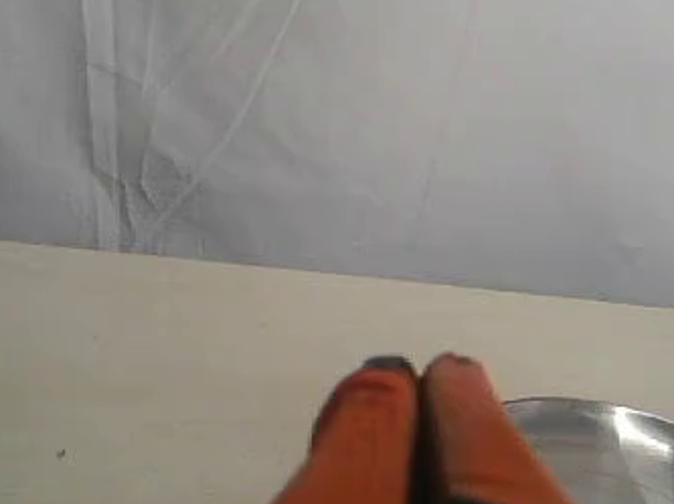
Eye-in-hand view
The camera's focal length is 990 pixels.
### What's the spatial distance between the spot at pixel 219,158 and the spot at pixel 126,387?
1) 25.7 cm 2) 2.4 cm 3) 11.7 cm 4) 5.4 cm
1

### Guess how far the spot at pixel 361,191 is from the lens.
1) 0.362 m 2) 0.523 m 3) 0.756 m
3

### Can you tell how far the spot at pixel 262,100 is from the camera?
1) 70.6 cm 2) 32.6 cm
1

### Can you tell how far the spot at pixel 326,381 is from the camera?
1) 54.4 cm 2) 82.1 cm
1

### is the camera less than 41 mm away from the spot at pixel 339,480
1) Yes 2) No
2

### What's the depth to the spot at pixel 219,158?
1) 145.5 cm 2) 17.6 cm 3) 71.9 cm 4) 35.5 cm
3

